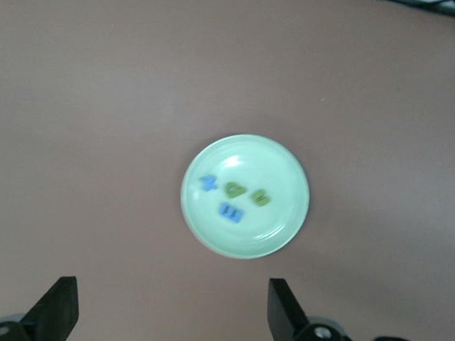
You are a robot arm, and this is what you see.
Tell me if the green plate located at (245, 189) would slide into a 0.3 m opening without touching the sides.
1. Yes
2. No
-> 1. Yes
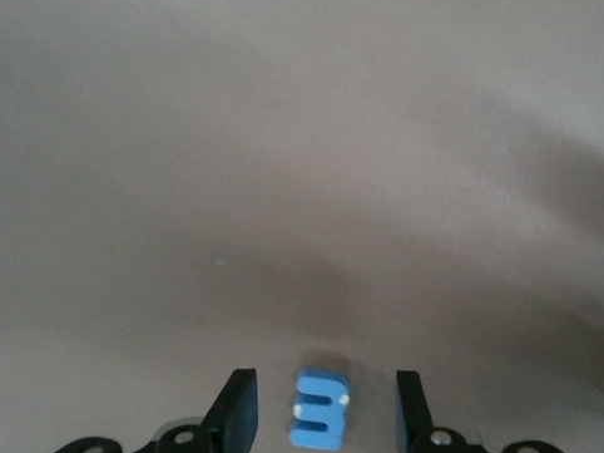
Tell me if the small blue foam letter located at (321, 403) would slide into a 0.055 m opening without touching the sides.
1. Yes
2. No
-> 1. Yes
